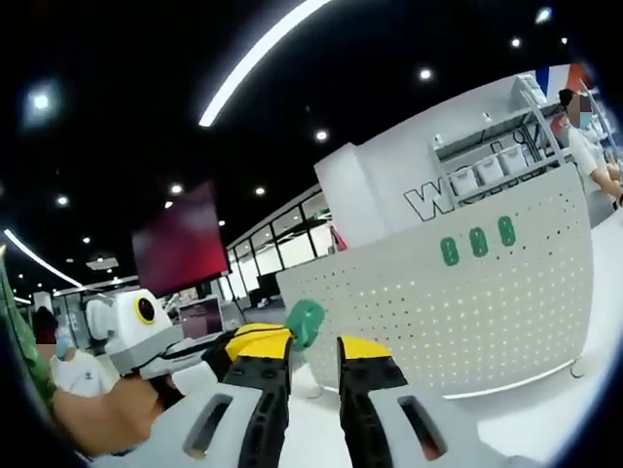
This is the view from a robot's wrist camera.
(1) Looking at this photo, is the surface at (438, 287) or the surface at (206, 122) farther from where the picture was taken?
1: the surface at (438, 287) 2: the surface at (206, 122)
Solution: 2
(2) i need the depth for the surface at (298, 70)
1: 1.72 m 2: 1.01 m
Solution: 1
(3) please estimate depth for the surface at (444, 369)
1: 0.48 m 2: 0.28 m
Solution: 2
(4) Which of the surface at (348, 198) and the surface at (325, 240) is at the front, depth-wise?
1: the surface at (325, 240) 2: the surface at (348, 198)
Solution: 2
